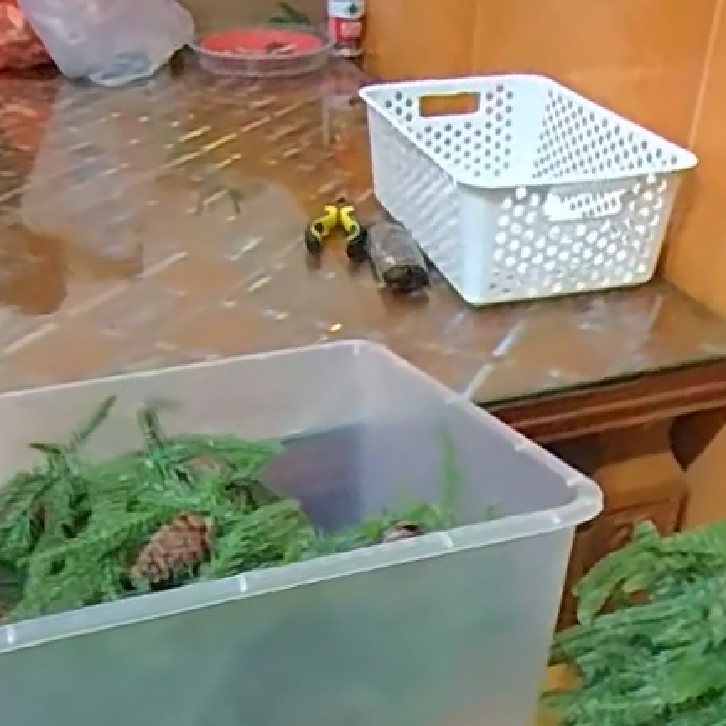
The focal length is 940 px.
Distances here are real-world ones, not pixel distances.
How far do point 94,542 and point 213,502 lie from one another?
5.3 centimetres

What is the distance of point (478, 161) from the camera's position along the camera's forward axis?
3.476 feet

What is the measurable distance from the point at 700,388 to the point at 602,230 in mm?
151

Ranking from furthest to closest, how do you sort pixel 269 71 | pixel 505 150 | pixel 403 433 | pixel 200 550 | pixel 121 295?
pixel 269 71
pixel 505 150
pixel 121 295
pixel 403 433
pixel 200 550

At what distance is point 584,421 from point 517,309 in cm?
12.1

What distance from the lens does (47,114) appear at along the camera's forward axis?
1450 mm

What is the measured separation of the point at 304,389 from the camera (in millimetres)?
637

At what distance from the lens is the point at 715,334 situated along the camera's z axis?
74.9cm

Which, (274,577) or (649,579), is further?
(649,579)

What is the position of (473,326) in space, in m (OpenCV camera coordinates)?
(0.092, -0.031, 0.780)

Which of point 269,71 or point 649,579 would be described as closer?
point 649,579

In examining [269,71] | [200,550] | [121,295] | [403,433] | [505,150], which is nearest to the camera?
[200,550]

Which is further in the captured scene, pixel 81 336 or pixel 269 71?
pixel 269 71

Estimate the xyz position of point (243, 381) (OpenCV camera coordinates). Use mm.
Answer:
(-80, 12, 627)

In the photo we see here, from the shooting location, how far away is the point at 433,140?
3.404 feet

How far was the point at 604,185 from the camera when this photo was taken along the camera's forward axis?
2.469 feet

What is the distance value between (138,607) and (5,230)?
2.438 ft

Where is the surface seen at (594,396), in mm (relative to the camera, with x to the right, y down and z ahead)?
(175, 25, 712)

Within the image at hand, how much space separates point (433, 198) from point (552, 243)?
23.6 cm

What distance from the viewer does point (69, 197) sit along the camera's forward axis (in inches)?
42.43

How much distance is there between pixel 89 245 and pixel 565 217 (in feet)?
1.640

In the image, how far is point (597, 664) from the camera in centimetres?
42.7

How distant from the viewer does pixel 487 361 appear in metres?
0.732
